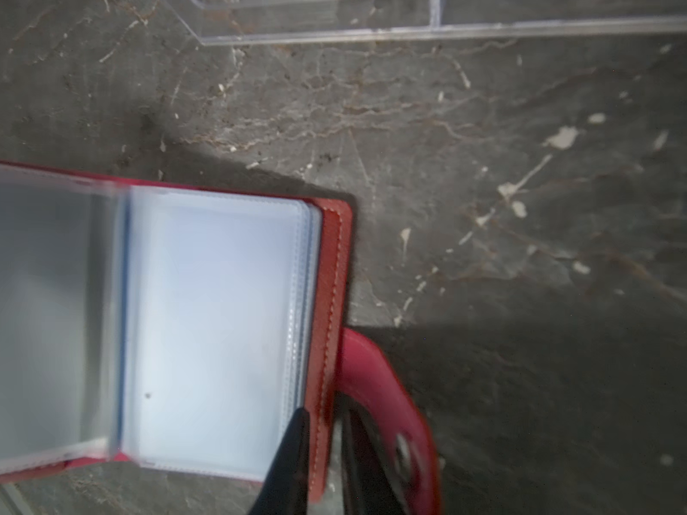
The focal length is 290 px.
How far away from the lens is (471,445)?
92 mm

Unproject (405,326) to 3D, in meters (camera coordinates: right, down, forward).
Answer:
(0.020, 0.022, 0.098)

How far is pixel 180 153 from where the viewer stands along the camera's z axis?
12.9 cm

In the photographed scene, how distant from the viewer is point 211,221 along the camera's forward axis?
0.09 meters

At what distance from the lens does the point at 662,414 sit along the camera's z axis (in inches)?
3.07

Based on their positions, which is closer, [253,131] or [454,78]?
[454,78]

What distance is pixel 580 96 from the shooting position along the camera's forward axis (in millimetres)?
81

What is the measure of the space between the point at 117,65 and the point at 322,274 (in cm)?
15.4

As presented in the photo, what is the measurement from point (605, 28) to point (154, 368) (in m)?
0.16

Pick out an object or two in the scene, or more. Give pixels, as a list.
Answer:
- red strap [383, 401]

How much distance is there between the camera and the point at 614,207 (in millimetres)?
80

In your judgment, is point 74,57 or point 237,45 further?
point 74,57

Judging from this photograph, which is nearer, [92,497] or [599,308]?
[599,308]

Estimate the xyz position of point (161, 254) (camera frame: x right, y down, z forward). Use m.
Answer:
(-0.060, -0.001, 0.093)

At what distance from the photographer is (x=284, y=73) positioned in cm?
11.0

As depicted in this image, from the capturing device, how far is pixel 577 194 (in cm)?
8.2

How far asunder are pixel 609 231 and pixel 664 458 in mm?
55
